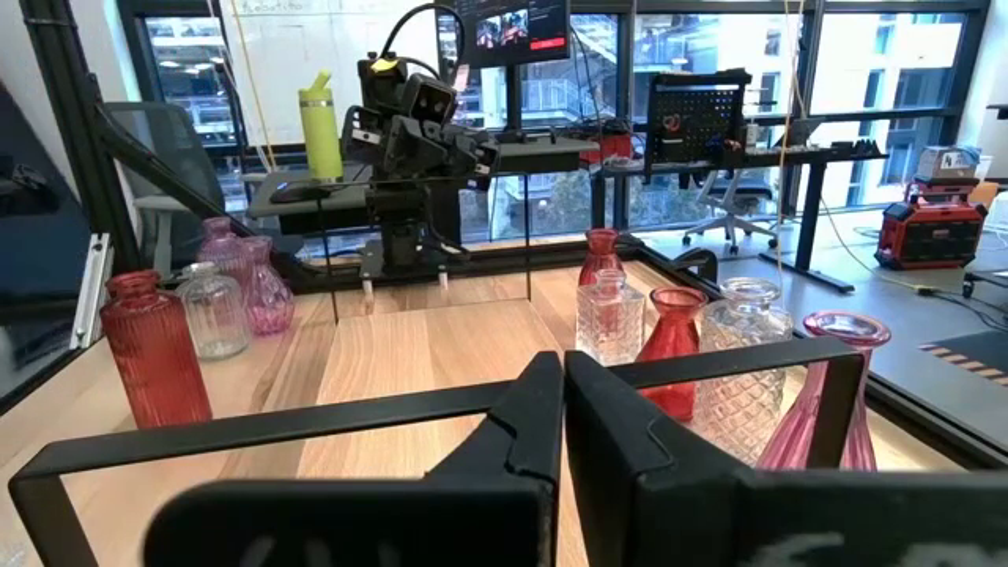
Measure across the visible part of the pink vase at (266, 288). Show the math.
Real size ≈ 11.1 cm
Edges: (260, 237), (272, 332)
Size in pixels = √((272 − 260)² + (332 − 237)²) = 96 px
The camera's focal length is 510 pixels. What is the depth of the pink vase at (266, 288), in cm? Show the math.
Distance from the camera = focal length × real size / size in pixels = 510 × 11.1 / 96 = 59.0 cm
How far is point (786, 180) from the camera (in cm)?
348.3
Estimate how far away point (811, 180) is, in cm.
320.7
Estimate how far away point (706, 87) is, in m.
2.360
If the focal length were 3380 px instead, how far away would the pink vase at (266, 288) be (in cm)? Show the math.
Distance from the camera = focal length × real size / size in pixels = 3380 × 11.1 / 96 = 390.8 cm
